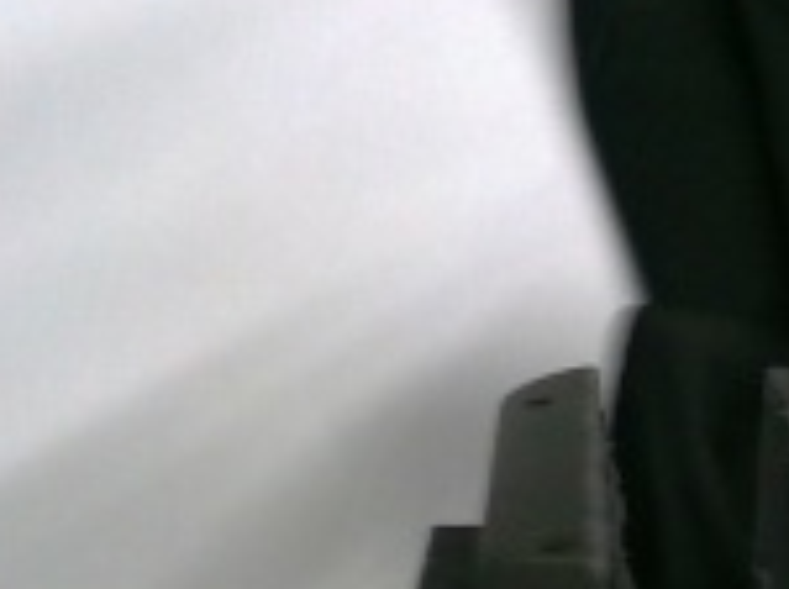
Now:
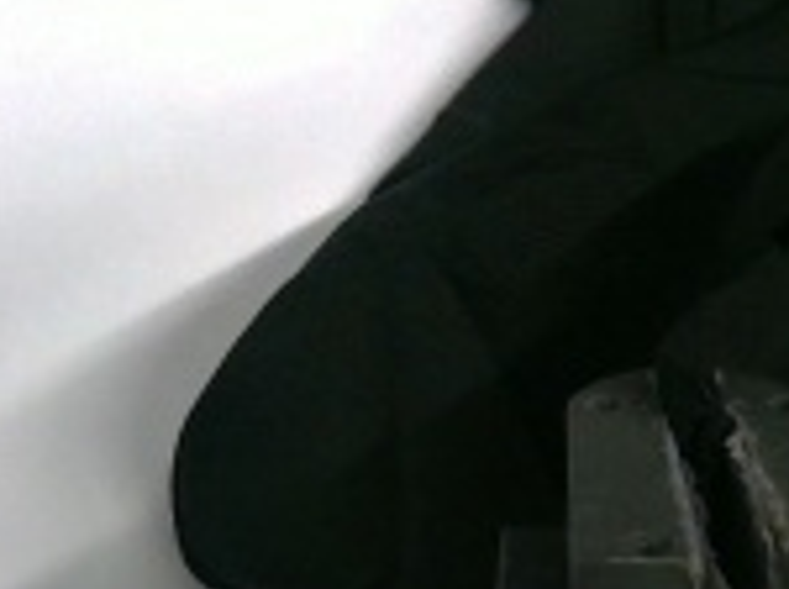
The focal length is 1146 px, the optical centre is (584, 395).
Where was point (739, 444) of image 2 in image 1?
on the gripper
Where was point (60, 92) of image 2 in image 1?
out of view
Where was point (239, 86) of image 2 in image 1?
out of view
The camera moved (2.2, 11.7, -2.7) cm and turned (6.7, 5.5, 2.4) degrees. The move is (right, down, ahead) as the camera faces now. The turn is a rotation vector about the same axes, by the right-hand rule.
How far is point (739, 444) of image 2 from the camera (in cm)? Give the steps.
In image 1: it moves with the camera, so can't triangulate
Depth by eye ≈ 10.6 cm
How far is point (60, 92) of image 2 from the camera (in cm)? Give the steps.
In image 1: out of view, so can't triangulate
Depth by eye ≈ 18.1 cm
